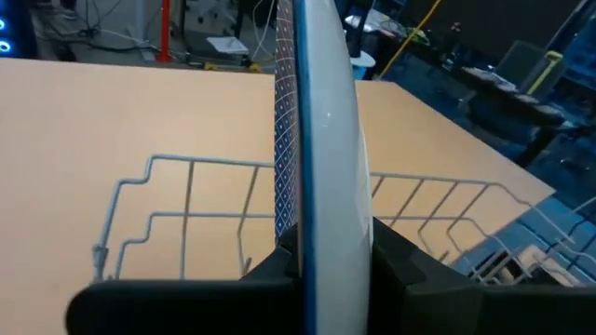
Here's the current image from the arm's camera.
**Compared with the spot at pixel 168,240, is the spot at pixel 159,101 farther from the camera?**
yes

**How far does the camera sit from the spot at pixel 88,46?**
204.0 centimetres

**How much distance lies between the spot at pixel 168,240 and the spot at pixel 569,277, point to point?**
70.1 centimetres

**Between the spot at pixel 537,112 and the spot at pixel 569,277, which is further from where the shot was taken?**
the spot at pixel 537,112

**So how far away from us is the spot at pixel 550,194 in this picture?**
93.3 centimetres

